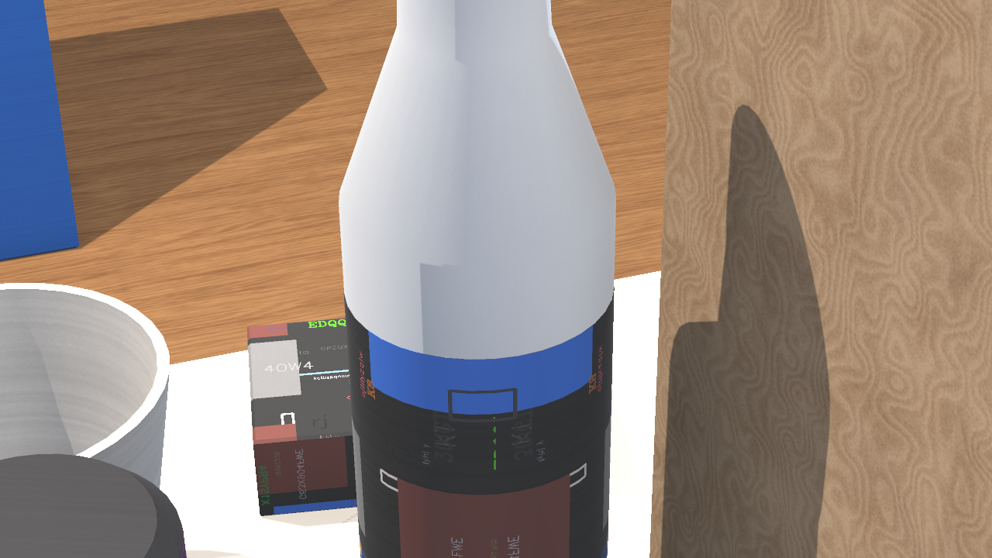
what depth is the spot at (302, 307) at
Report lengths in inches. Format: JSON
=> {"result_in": 69.9}
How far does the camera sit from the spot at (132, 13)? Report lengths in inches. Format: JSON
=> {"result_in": 92.7}
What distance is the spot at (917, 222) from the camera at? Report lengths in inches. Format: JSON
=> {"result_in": 13.7}
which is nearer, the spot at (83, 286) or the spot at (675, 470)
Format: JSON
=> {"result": "spot at (675, 470)"}
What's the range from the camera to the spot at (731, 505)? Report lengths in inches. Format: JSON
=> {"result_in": 17.5}
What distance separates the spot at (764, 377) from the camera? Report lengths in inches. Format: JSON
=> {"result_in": 16.3}
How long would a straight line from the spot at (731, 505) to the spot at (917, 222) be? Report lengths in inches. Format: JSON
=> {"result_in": 4.7}
